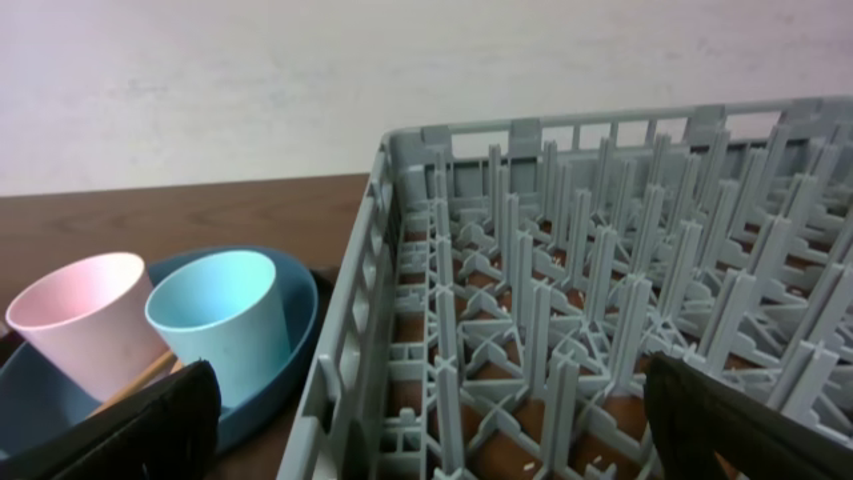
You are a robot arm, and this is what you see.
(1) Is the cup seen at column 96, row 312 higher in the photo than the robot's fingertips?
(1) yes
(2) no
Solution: (1)
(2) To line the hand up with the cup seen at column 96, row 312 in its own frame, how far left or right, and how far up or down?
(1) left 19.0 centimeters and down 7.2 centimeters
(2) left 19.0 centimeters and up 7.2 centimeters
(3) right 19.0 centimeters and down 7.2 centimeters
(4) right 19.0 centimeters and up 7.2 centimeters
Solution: (1)
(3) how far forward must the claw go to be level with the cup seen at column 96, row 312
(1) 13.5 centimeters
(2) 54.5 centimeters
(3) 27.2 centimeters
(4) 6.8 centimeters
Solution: (1)
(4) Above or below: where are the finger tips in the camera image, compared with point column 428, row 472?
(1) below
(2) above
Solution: (2)
